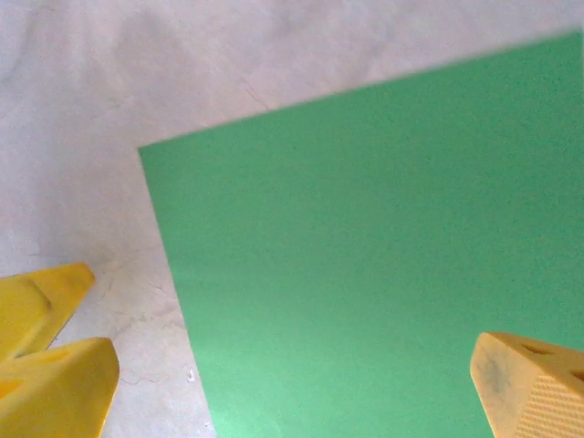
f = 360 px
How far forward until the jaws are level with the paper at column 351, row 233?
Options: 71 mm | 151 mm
71 mm
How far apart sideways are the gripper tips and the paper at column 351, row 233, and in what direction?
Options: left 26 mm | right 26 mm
right 26 mm
